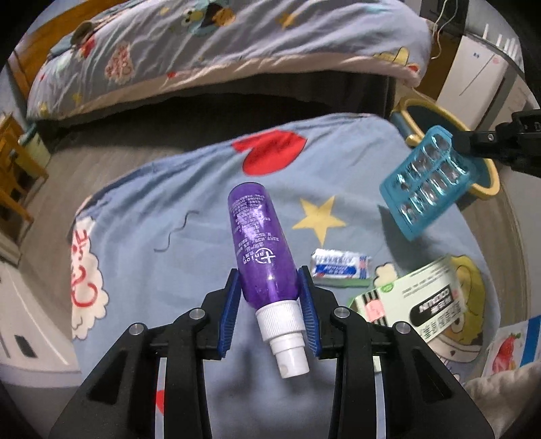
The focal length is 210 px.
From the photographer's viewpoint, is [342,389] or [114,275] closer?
[342,389]

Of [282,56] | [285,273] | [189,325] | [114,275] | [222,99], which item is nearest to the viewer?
[189,325]

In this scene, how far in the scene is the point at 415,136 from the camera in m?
0.23

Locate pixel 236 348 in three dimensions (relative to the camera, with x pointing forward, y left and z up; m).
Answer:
(0.148, 0.028, -0.104)

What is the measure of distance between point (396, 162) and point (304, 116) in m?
0.50

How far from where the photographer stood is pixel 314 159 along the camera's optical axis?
0.781 feet

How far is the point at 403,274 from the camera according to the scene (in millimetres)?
175

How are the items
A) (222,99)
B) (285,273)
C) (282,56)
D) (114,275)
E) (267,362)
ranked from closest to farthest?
1. (285,273)
2. (267,362)
3. (114,275)
4. (282,56)
5. (222,99)

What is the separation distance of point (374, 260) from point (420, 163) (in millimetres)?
101

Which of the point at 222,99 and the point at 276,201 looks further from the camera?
the point at 222,99

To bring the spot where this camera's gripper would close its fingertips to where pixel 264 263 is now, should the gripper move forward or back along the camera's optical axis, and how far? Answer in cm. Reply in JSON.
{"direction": "back", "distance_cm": 2.6}

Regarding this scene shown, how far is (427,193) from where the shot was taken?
136 millimetres

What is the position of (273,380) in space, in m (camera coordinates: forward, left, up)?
(0.135, -0.002, -0.129)

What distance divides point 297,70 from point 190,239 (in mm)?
365

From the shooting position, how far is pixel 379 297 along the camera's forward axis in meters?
0.15

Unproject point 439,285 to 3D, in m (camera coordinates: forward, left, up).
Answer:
(0.146, -0.164, -0.061)

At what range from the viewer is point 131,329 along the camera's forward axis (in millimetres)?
61

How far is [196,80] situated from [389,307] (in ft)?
1.86

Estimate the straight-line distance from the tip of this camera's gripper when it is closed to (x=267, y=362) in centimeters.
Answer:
8.1

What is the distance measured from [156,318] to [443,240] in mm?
320

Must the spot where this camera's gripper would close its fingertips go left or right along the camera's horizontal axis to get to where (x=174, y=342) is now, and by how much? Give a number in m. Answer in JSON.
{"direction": "left", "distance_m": 0.034}

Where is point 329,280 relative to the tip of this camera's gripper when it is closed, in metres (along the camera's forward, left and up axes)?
(0.040, -0.051, -0.015)

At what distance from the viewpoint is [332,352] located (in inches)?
2.53

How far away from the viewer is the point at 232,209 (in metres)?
0.14

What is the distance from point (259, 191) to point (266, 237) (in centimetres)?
4.1

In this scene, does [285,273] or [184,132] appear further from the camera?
[184,132]

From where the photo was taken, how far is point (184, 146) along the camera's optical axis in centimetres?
58.5
